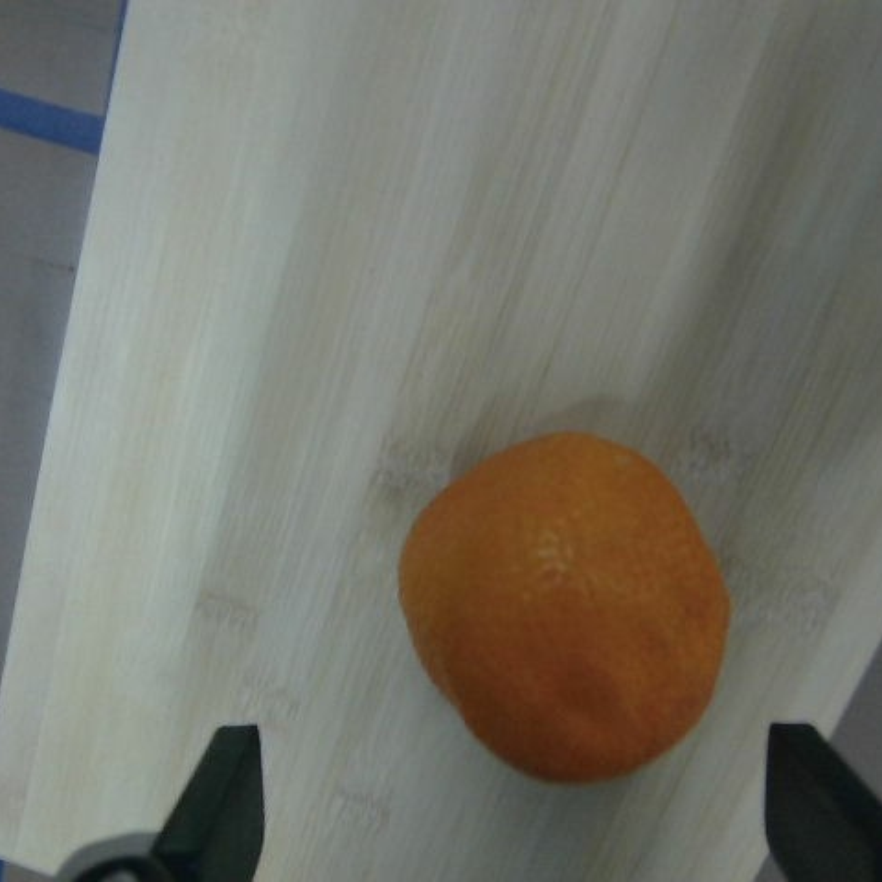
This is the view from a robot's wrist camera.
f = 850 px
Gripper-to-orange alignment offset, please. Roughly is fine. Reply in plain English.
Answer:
About 11 mm to the right and 29 mm up.
